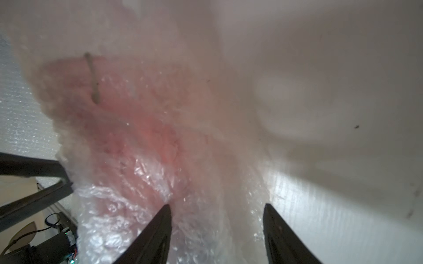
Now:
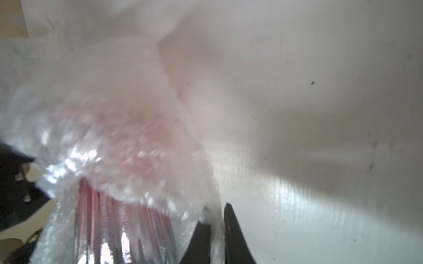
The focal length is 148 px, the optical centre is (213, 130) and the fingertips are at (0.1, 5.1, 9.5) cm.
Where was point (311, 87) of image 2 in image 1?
[355, 129]
